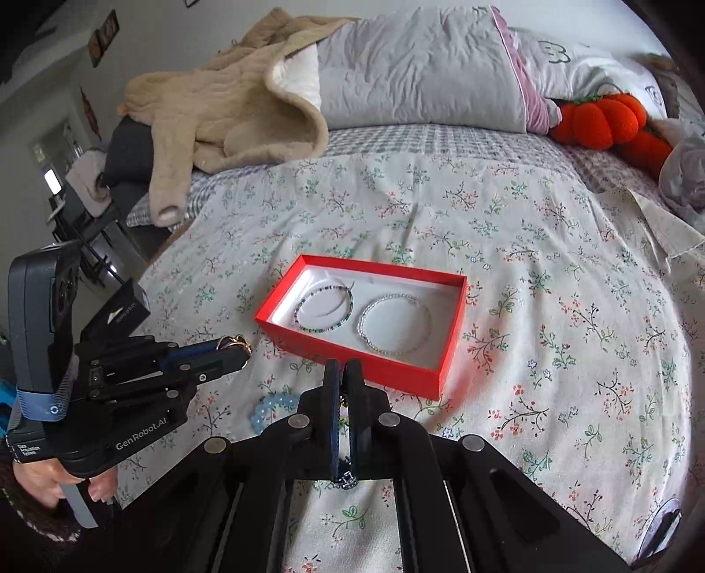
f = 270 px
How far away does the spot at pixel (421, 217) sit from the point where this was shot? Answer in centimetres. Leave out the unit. 38.0
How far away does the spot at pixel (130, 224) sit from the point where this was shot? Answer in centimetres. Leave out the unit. 101.9
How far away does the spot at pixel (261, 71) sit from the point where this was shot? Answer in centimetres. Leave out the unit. 68.5
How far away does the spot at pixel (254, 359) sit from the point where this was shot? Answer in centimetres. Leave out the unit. 28.3
